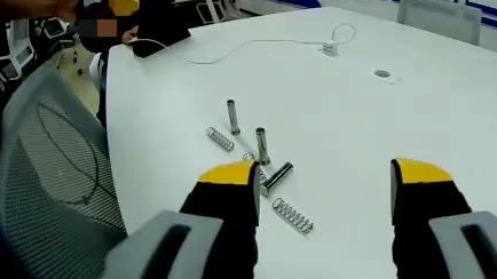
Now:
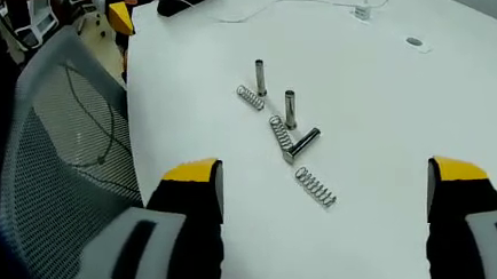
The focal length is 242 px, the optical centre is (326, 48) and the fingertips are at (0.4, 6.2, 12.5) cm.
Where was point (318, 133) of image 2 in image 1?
[291, 167]
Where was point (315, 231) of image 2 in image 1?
[294, 256]
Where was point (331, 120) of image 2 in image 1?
[302, 154]
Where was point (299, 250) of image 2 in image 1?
[282, 275]
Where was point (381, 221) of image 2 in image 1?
[359, 243]
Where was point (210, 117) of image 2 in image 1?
[185, 156]
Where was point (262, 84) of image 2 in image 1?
[235, 122]
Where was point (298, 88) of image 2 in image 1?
[267, 125]
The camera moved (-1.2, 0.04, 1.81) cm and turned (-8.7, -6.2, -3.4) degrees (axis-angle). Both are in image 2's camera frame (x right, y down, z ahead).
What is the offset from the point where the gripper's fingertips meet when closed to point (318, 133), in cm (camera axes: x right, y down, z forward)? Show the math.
Same point in image 1: (291, 167)
Lens distortion: too large to triangulate
Estimated depth ≈ 29.2 cm
Right of the camera ≈ -1.0 cm
Down from the camera ≈ 10.7 cm
Offset = (right, down, depth) - fingertips = (-1.0, 10.7, 29.2) - (0.4, 6.2, 12.5) = (-1.4, 4.5, 16.7) cm
Between the fingers? no
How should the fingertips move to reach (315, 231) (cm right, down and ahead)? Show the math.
Same point in image 1: (294, 256)
Lens distortion: too large to triangulate
Estimated depth ≈ 18.3 cm
Right of the camera ≈ -1.0 cm
Down from the camera ≈ 17.6 cm
Offset = (right, down, depth) - fingertips = (-1.0, 17.6, 18.3) - (0.4, 6.2, 12.5) = (-1.4, 11.4, 5.8) cm
Between the fingers? no
